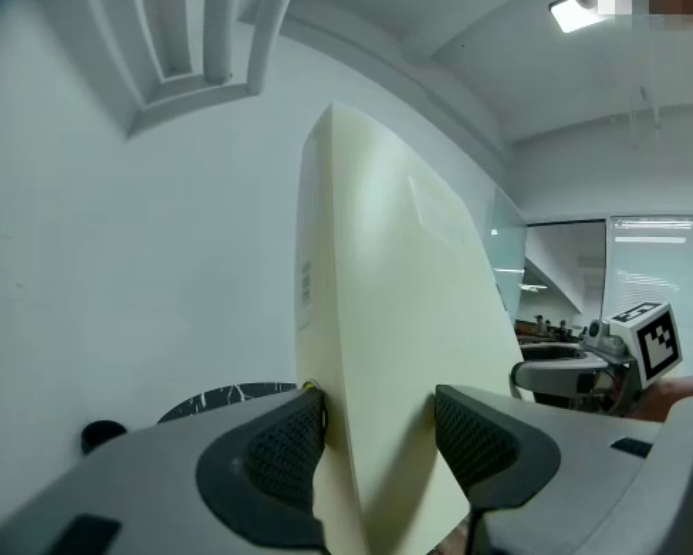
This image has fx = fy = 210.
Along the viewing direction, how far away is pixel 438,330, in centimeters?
about 11.0 cm
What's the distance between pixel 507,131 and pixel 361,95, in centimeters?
about 243.9 cm
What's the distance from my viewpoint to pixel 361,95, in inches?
about 49.0 in
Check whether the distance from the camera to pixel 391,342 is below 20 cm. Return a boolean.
true
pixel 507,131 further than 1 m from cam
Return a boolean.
true
